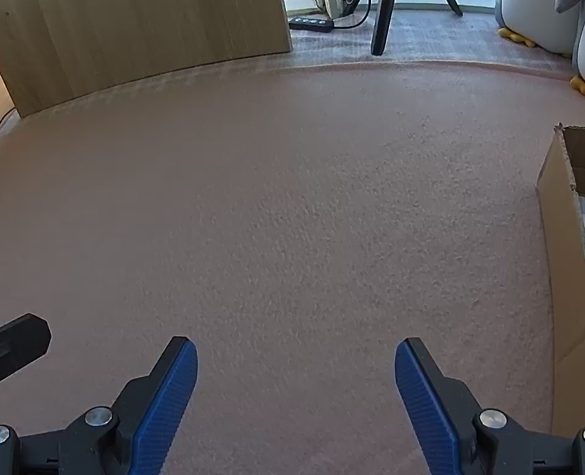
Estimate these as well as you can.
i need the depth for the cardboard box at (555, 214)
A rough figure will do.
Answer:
21 cm.
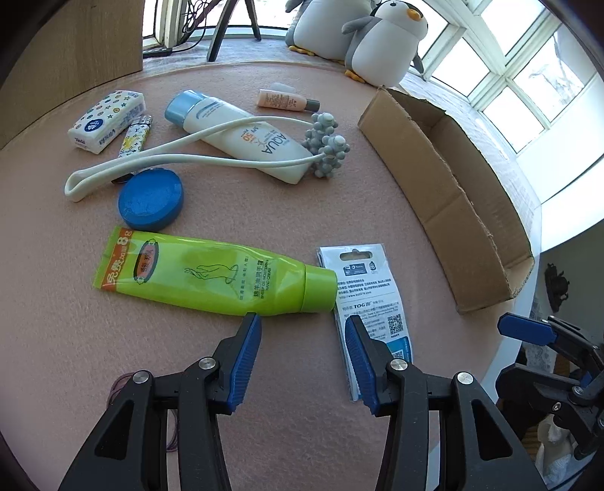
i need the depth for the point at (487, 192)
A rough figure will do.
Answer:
26 cm.
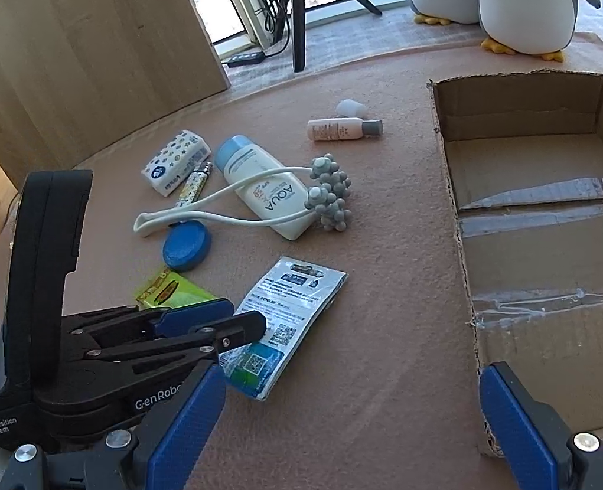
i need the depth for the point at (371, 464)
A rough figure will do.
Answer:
18 cm.
